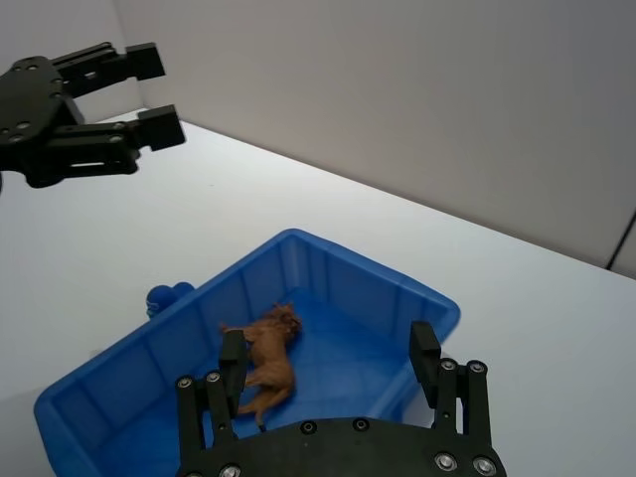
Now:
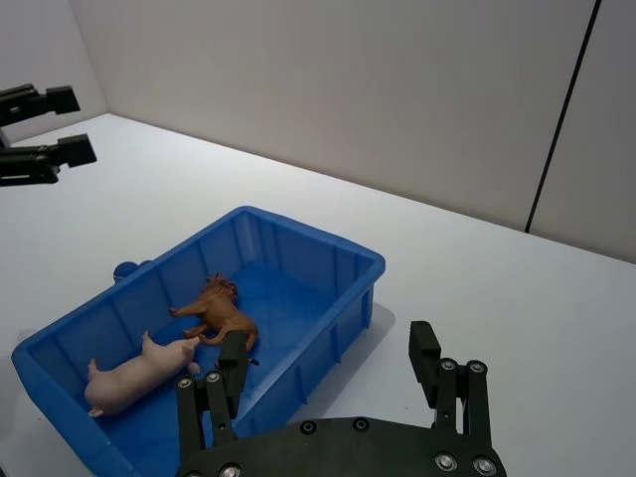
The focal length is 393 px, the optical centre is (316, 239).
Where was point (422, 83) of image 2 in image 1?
[498, 95]
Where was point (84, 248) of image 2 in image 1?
[116, 260]
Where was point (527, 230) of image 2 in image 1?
[608, 267]
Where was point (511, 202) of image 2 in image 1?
[593, 234]
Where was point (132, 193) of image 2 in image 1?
[167, 198]
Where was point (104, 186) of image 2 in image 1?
[138, 189]
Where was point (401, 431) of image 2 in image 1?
on the gripper
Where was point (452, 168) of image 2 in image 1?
[524, 191]
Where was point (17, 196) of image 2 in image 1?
[50, 195]
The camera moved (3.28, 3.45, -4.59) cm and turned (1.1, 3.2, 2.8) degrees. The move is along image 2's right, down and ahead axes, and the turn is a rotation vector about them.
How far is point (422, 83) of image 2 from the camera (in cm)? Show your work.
Same point in image 1: (498, 95)
Lens distortion: small
Without the rotation = (498, 95) rotated by (-1.1, -3.2, -2.8) degrees = (464, 99)
Disparity in x = 464 − 422 = 42 px
Pixels from centre = 464 − 316 = 148 px
Depth = (focal length × move right − pixels from centre × move ahead) / disparity = (393 × 3.28 − 148 × (-4.59)) / 42 = (1289.04 − (-679.32)) / 42 = 1968.36 / 42 = 46.9 cm
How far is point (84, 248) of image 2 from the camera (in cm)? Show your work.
Same point in image 1: (116, 260)
Lens distortion: small
Without the rotation = (116, 260) rotated by (-1.1, -3.2, -2.8) degrees = (89, 279)
Disparity in y = 279 − 248 = 31 px
Pixels from centre = 279 − 239 = 40 px
Depth = (focal length × move down − pixels from centre × move ahead) / disparity = (393 × 3.45 − 40 × (-4.59)) / 31 = (1355.85 − (-183.6)) / 31 = 1539.45 / 31 = 49.7 cm
